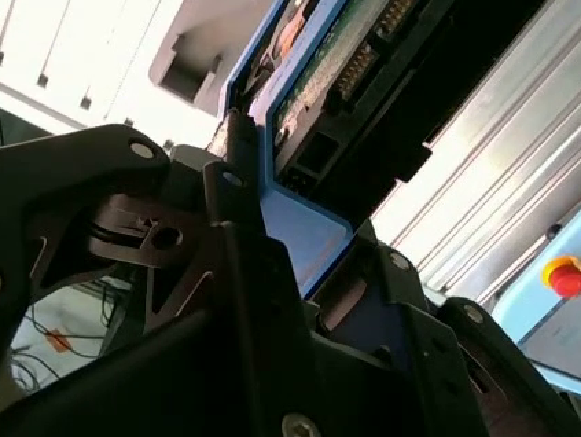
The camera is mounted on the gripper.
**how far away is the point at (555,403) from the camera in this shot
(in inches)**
The point at (555,403) sits about 4.3 in away.

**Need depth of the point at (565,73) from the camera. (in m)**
The camera is 0.457 m from the point at (565,73).

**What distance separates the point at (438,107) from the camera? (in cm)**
About 12.1 cm from the camera.

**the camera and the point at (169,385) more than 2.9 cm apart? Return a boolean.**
True

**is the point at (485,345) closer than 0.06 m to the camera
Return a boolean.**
False

